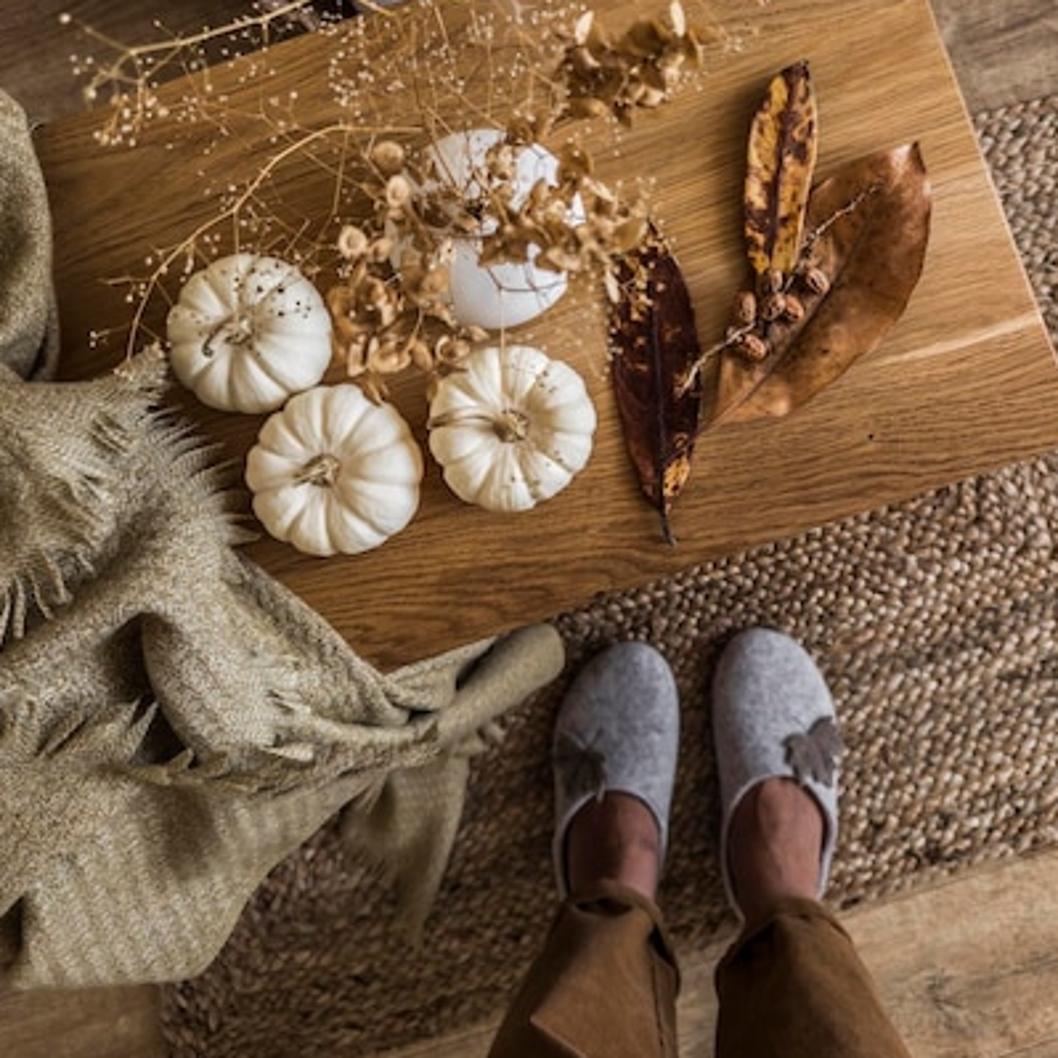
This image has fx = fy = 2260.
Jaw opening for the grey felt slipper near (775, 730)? about 0.11 m
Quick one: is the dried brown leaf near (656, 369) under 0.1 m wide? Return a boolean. true
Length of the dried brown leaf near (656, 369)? about 0.22 m
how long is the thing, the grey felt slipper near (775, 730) about 0.23 m
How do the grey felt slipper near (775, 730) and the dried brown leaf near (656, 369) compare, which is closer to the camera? the dried brown leaf
